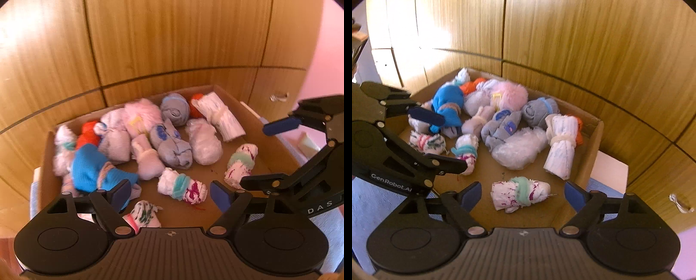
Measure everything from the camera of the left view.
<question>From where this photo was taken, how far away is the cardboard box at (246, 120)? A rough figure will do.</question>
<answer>around 23 centimeters</answer>
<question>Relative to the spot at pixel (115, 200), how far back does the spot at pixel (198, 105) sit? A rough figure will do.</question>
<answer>around 13 centimeters</answer>
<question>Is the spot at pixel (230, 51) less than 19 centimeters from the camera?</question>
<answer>no</answer>
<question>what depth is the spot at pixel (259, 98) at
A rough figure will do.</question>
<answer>around 38 centimeters</answer>
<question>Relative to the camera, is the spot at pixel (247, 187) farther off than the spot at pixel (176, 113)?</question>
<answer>no</answer>
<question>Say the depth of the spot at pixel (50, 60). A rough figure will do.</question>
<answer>around 15 centimeters</answer>
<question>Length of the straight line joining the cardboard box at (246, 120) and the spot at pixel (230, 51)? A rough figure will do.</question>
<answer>around 13 centimeters</answer>
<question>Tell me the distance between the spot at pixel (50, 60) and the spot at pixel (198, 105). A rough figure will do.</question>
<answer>around 23 centimeters</answer>
